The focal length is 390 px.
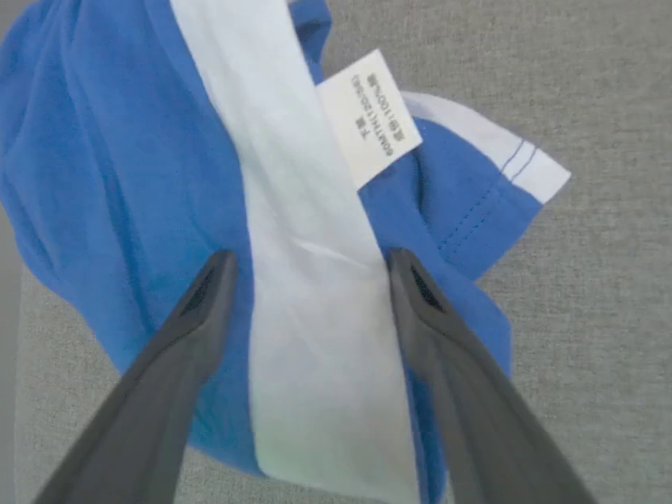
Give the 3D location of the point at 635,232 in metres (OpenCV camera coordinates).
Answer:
(0.100, -0.007, 0.136)

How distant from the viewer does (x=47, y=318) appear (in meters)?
0.195

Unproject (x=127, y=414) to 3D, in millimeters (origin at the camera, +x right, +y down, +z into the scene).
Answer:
(-34, 27, 61)

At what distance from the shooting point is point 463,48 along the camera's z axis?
0.495 ft

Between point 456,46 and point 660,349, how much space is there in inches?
5.03

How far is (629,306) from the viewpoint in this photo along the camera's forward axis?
135 mm

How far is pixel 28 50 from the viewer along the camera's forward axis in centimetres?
12.1

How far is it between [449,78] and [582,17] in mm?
51

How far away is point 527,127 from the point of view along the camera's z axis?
0.144 m

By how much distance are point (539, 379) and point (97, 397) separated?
19.2 cm

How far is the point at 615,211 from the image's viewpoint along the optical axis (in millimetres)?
137

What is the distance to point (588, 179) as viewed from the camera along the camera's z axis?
0.139 m

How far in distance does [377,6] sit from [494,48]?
0.052 metres

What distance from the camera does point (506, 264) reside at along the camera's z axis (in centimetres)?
14.3

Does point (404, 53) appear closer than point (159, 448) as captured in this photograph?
No

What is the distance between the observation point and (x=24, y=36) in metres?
0.123

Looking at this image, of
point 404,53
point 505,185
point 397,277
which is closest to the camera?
point 397,277

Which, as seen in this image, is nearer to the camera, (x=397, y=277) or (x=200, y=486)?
(x=397, y=277)

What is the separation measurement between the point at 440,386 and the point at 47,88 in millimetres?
139

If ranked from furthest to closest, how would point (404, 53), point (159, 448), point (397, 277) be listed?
1. point (404, 53)
2. point (397, 277)
3. point (159, 448)

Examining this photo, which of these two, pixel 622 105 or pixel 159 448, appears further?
pixel 622 105

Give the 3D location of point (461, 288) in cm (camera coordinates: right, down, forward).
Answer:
(3.6, 1.0, 11.6)

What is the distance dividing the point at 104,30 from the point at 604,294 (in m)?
0.180
